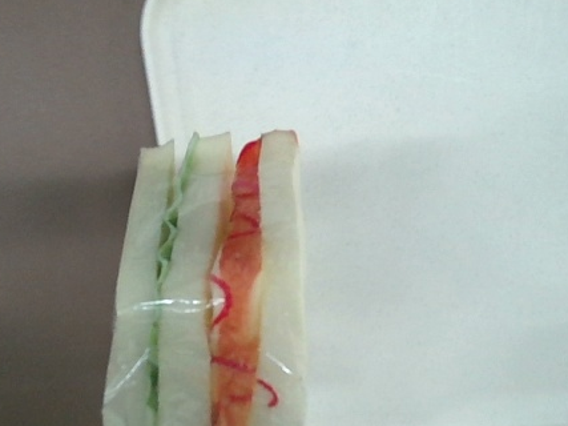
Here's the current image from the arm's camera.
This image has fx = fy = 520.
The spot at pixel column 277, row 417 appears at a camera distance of 11.2 cm.
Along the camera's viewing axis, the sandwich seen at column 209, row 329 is 11.2 cm out.
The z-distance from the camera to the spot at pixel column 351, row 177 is 25.4 cm.
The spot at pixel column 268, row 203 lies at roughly 13.4 cm from the camera.
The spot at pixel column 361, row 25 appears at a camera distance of 24.4 cm.
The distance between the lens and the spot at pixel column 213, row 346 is 11.1 cm.
